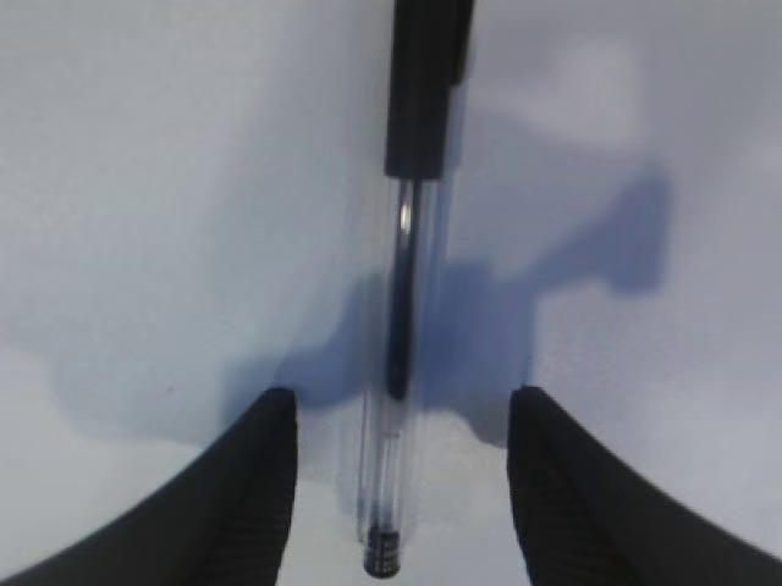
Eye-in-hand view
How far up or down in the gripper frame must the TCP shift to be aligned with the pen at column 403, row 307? 2.7cm up
